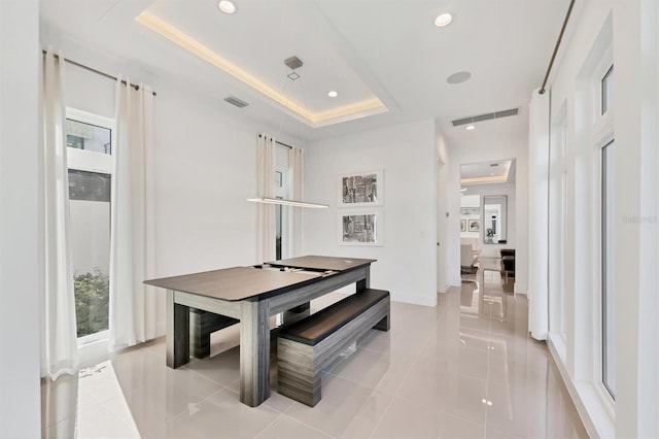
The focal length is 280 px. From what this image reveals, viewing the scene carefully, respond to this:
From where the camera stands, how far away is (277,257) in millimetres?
5227

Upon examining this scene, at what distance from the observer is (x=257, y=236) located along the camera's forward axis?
454 centimetres

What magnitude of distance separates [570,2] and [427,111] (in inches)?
85.9

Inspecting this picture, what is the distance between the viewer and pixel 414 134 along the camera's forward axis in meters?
4.70

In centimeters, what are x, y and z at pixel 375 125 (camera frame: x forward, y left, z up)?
(487, -81, 166)

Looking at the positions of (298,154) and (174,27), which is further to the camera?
(298,154)

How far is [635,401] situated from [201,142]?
4413mm

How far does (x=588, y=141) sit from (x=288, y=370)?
288 cm

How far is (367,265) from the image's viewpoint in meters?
3.62

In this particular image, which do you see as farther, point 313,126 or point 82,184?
point 313,126

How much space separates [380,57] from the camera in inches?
115

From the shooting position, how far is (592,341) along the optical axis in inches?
81.5

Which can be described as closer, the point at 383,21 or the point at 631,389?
the point at 631,389

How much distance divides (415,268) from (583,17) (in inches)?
138

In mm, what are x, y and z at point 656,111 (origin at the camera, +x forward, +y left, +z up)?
(1074, -1272, 419)

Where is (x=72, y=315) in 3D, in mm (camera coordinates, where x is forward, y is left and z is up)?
(2467, 2295, -860)

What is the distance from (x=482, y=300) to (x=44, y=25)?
257 inches

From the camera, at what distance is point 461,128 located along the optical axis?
16.3 ft

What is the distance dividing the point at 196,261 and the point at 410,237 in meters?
3.34

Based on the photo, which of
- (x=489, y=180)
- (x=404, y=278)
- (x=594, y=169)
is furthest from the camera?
(x=489, y=180)

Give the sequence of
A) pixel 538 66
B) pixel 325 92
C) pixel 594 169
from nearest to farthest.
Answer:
pixel 594 169
pixel 538 66
pixel 325 92

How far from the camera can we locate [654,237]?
3.57 feet

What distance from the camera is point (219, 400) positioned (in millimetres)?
2111
